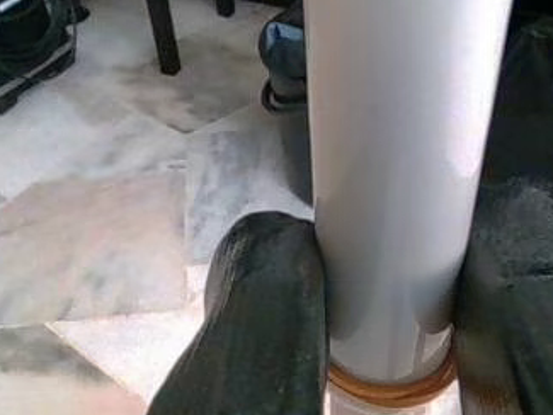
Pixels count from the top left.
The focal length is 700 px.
Estimate the distance between the camera and the spot at (138,140). Use a full sentence.
=> Relative to the camera, the spot at (138,140) sits at a depth of 1301 millimeters.
Where along the depth axis is the spot at (456,56), counting from the camera? Use a full sentence.
=> Relative to the camera, the spot at (456,56) sits at a depth of 67 millimeters.
Does the gap between the lens and the spot at (113,237) exceed 2000 millimeters?
=> No.
